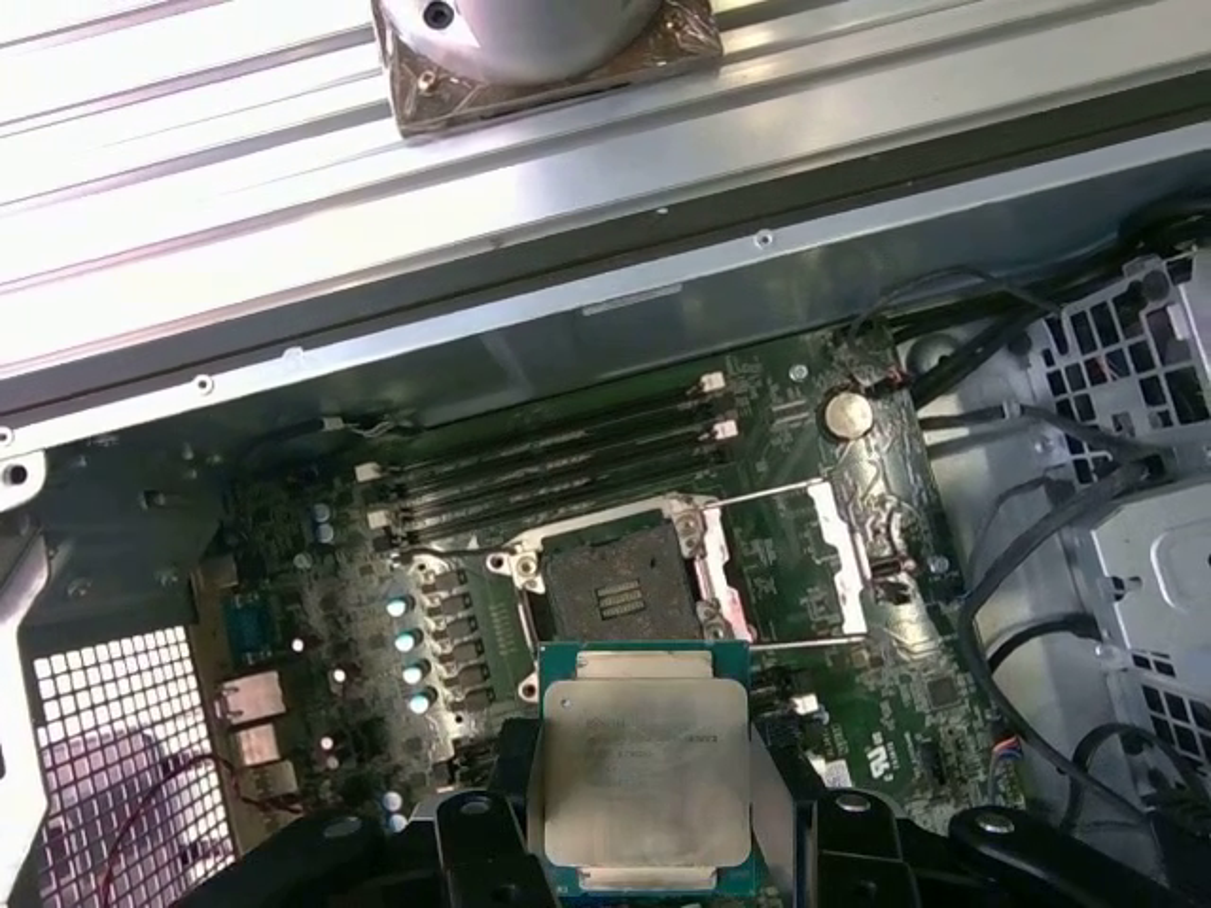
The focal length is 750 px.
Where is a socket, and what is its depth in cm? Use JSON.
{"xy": [615, 577], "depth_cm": 31.7}
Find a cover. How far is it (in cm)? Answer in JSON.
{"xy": [835, 557], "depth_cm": 31.9}
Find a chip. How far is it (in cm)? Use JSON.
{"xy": [644, 767], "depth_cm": 15.7}
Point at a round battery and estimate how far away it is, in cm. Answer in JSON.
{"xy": [846, 409], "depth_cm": 31.8}
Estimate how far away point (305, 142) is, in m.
0.36
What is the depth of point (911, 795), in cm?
31.0
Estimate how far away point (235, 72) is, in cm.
36.2
